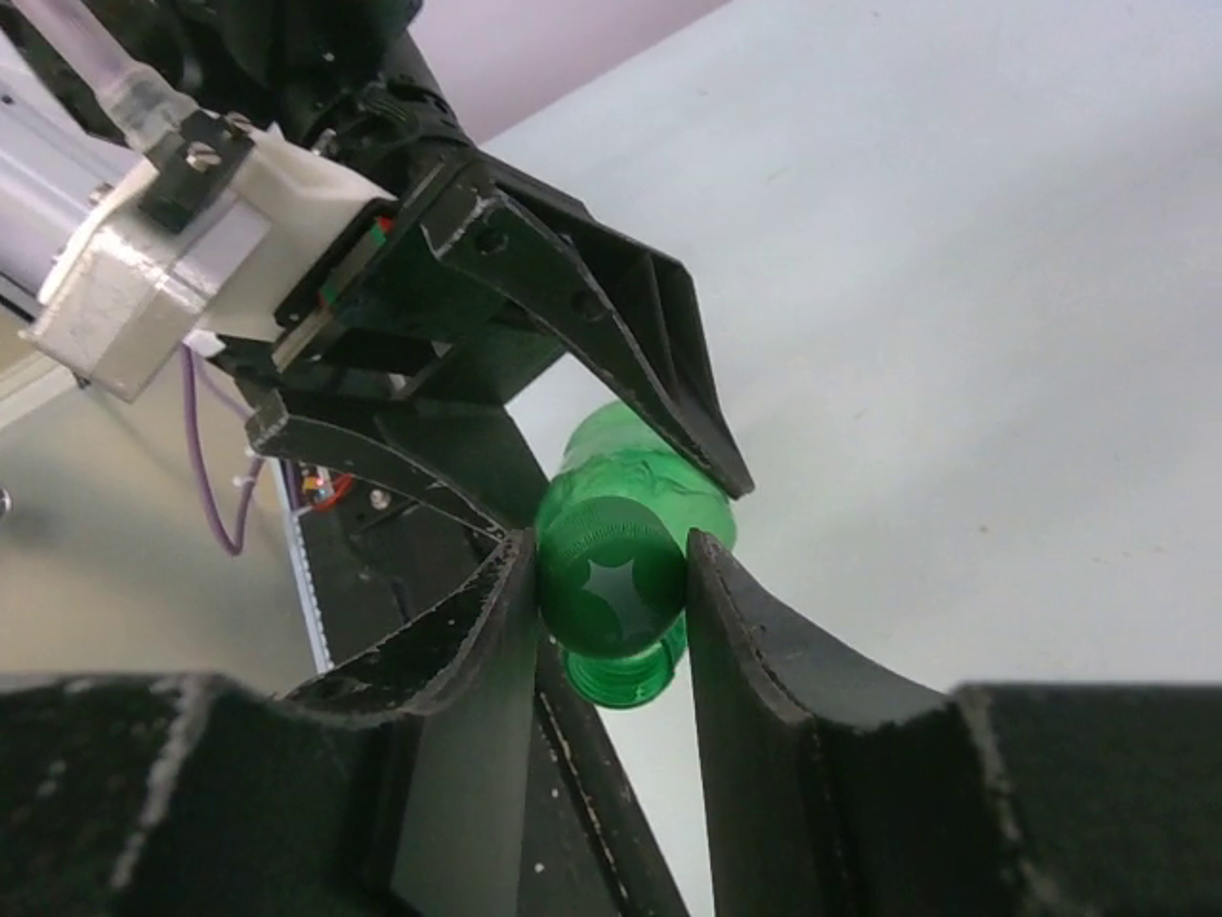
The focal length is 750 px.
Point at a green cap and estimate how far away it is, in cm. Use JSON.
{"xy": [613, 568], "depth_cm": 13.4}
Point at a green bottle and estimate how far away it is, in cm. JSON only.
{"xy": [621, 507], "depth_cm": 14.0}
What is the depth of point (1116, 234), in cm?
49.4
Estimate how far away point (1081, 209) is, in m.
0.510
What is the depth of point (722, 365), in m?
0.534
